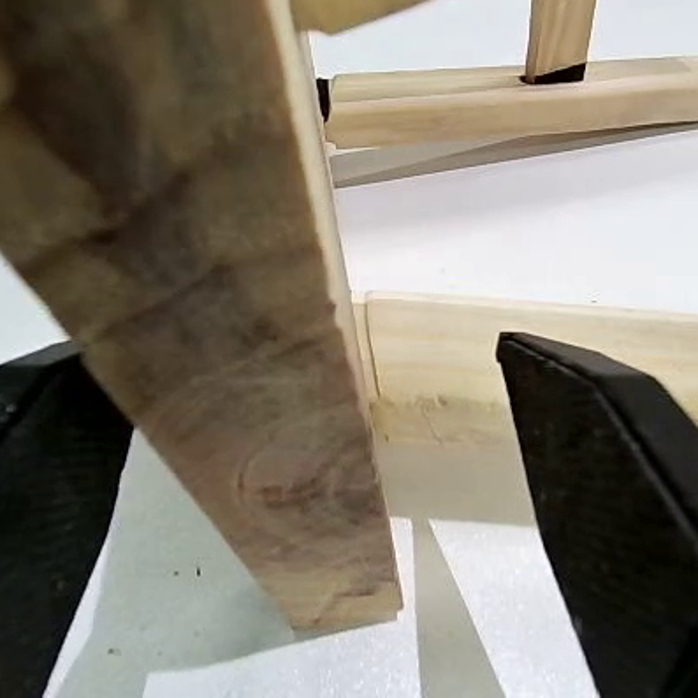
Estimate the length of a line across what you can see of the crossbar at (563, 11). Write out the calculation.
Actual size ≈ 2.6 cm
Edges: (531, 9), (592, 14)
Size in the image = √((592 - 531)² + (14 - 9)²) = 61 px
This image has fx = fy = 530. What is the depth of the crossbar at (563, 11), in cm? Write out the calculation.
Depth = focal length × actual size / size in the image = 530 × 2.6 / 61 = 22.6 cm
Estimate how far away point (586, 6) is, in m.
0.23
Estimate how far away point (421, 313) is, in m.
0.14
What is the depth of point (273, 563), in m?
0.09
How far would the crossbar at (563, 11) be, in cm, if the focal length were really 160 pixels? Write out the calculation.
Depth = focal length × actual size / size in the image = 160 × 2.6 / 61 = 6.8 cm
